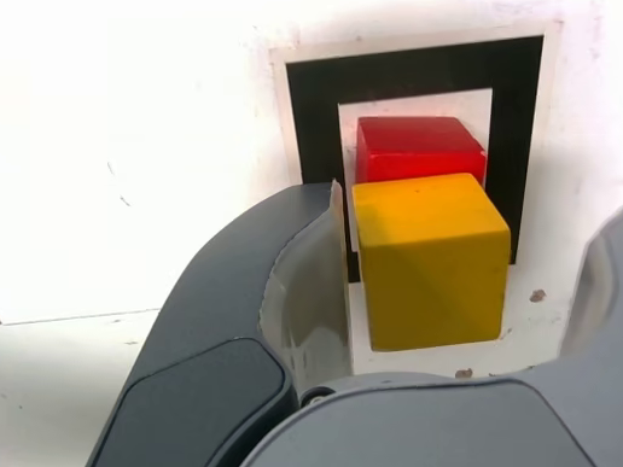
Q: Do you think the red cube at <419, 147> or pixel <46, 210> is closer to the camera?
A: The red cube at <419, 147>
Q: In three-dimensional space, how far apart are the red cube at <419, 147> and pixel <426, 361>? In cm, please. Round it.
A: 14 centimetres
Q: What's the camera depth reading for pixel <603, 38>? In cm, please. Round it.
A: 17 centimetres
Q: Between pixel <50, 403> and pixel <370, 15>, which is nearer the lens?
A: Pixel <370, 15>
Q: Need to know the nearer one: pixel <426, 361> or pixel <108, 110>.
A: Pixel <108, 110>
